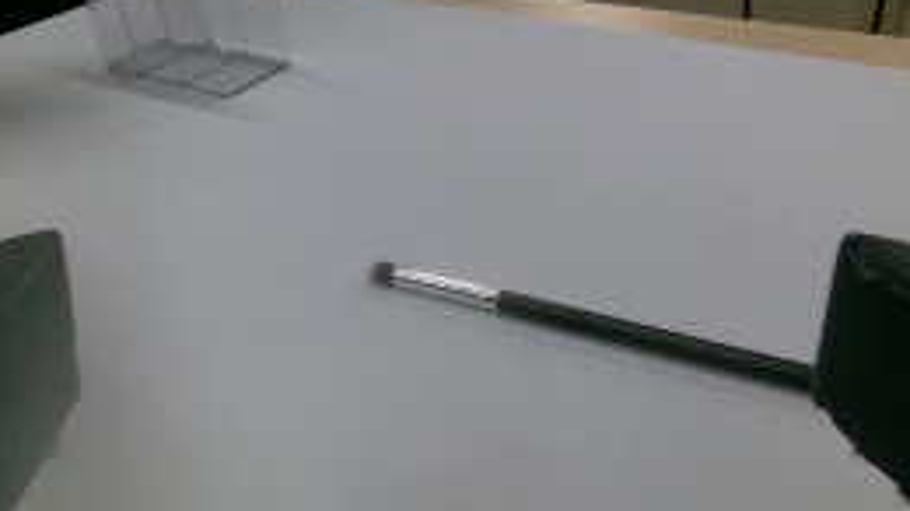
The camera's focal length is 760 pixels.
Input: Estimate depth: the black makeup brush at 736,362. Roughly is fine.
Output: 9 inches.
